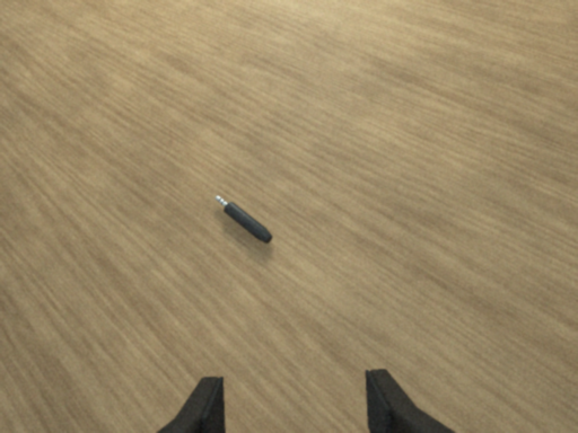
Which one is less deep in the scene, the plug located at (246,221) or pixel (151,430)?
Pixel (151,430)

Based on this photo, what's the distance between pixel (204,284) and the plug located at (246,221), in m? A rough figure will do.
Around 0.05 m

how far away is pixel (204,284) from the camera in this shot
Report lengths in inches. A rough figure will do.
Around 9 in

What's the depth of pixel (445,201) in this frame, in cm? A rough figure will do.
Around 25 cm

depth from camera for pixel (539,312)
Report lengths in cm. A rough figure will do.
Around 20 cm

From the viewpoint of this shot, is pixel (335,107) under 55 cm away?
Yes

